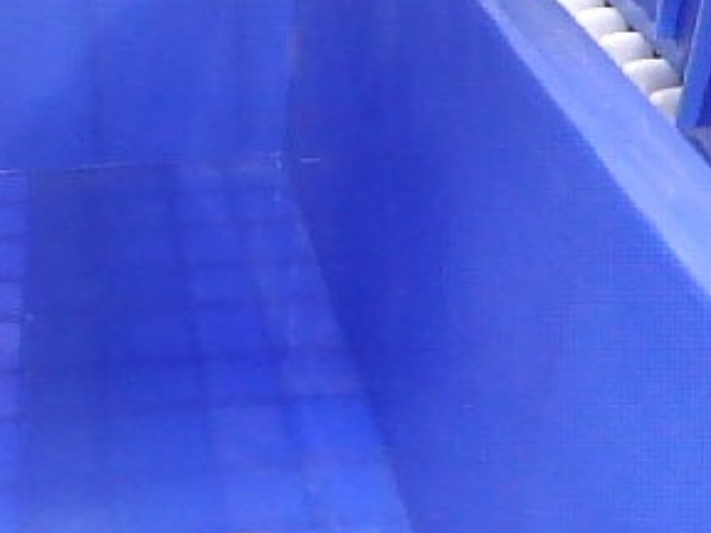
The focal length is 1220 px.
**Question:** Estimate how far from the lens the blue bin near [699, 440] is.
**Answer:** about 209 mm

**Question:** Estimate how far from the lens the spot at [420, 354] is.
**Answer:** about 366 mm

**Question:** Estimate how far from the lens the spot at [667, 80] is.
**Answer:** about 655 mm

